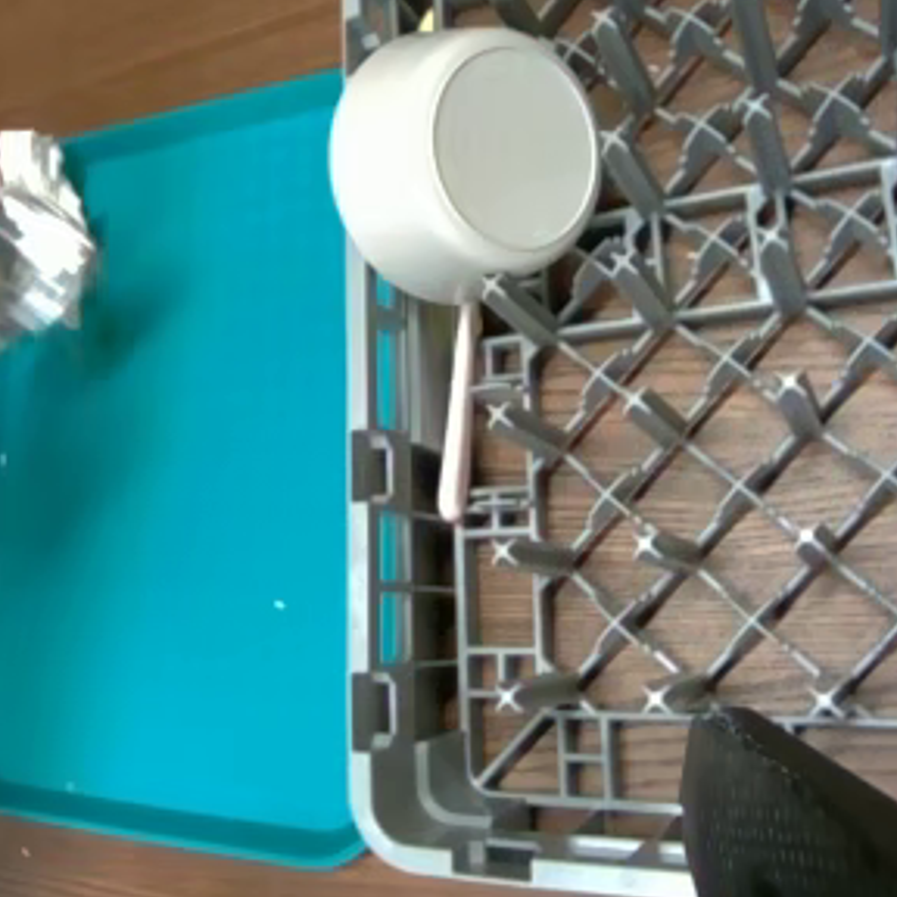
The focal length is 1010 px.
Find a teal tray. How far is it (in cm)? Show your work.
Pixel: (151, 593)
Edges: (135, 121), (154, 837)
Size in the image = √((154 - 135)² + (837 - 121)²) = 716 px
True size ≈ 41.6 cm
Depth = focal length × true size / size in the image = 1010 × 41.6 / 716 = 58.7 cm
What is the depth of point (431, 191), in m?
0.388
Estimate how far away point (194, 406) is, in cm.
57.6
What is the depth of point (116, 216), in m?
0.640
